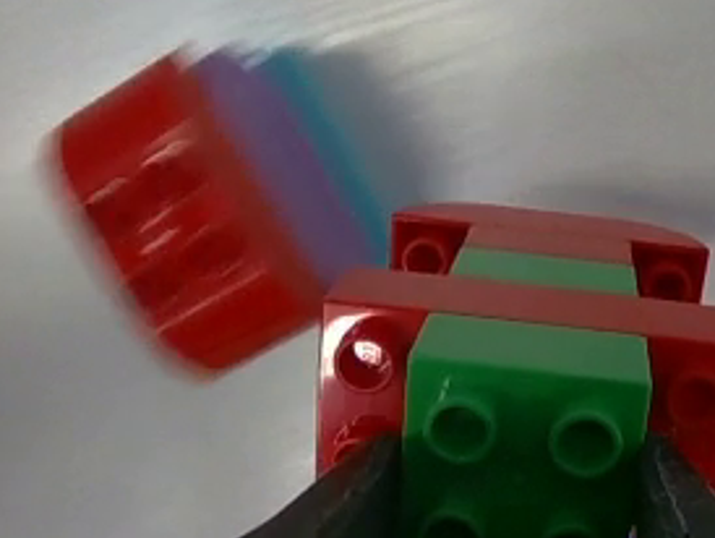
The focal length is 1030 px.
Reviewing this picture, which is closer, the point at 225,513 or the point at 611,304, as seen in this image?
the point at 611,304

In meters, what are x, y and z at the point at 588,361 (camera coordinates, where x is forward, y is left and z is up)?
(0.134, -0.031, -0.012)

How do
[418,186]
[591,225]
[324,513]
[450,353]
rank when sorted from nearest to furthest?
1. [324,513]
2. [450,353]
3. [591,225]
4. [418,186]

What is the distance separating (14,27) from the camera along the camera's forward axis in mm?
294

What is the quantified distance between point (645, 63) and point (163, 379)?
0.161 metres

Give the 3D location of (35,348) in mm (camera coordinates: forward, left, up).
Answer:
(315, 91, -23)

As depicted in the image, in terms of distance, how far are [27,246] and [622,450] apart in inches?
8.66

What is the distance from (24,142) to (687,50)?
0.588 feet

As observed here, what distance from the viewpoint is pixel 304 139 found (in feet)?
0.837

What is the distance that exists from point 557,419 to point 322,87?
0.527 feet

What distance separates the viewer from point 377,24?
265 mm

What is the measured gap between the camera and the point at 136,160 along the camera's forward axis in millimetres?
208

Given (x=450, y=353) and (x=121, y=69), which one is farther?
(x=121, y=69)

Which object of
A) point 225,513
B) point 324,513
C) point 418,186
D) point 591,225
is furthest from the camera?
point 225,513

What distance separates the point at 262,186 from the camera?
220 millimetres

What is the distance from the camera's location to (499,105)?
26.0 centimetres

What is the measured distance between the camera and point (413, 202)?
272 millimetres

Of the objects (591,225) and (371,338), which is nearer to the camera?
(371,338)

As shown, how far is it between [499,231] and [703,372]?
0.203ft

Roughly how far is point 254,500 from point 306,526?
0.204m

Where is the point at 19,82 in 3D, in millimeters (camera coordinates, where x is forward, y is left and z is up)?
(297, 88, 49)

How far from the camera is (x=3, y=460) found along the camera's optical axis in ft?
1.075

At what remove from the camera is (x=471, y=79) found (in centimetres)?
26.1
